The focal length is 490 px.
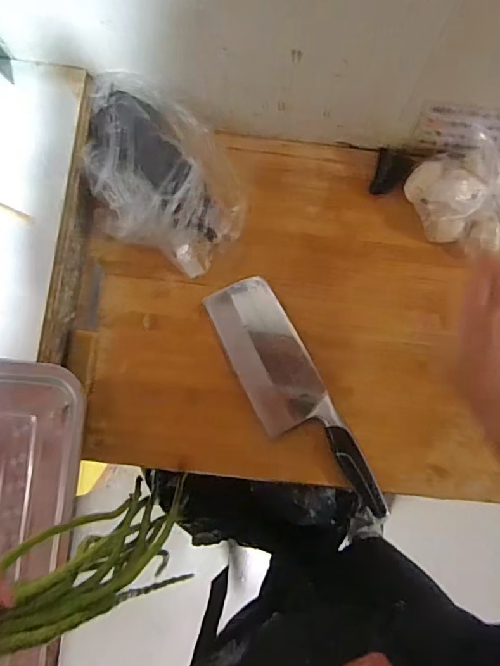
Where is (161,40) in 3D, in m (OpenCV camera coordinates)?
(-0.075, -0.255, 0.435)

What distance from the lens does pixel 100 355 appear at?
21.60 inches

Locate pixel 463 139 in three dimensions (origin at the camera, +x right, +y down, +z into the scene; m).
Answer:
(0.234, -0.211, 0.515)

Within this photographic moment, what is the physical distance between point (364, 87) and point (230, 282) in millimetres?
239

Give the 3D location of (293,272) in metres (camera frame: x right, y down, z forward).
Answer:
(0.052, -0.068, 0.550)

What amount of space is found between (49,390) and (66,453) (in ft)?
0.20

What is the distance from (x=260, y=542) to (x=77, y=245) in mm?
553

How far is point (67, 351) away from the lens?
54.9 cm

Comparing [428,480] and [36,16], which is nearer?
[36,16]

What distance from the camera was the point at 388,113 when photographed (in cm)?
49.2

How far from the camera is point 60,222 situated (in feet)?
1.61

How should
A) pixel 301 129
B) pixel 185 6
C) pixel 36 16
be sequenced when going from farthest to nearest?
pixel 301 129, pixel 36 16, pixel 185 6

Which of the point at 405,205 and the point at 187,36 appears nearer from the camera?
the point at 187,36

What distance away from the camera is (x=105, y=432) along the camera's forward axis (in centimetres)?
54.3

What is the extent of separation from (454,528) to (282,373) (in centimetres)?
81.7

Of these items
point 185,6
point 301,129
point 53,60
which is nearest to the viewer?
point 185,6

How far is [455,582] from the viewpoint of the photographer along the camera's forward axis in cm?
106.1

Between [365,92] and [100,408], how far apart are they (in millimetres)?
423

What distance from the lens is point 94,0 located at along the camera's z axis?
404mm

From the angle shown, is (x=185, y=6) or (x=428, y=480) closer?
(x=185, y=6)

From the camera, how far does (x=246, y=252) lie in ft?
1.82

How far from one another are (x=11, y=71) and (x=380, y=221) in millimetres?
402

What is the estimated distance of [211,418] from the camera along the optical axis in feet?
1.76
